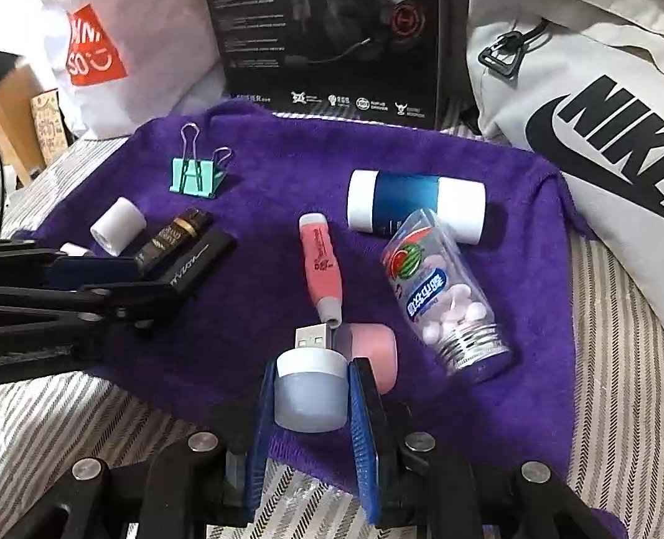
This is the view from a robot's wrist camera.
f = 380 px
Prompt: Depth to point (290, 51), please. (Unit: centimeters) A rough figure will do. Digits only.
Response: 29

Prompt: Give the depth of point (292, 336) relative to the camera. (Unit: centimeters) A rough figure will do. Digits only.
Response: 19

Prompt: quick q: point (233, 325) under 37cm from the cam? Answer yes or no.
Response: Yes.

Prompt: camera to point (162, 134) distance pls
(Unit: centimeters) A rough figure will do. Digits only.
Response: 30

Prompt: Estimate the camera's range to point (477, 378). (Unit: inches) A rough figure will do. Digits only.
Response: 6

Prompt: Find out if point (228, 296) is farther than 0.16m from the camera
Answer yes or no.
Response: Yes.

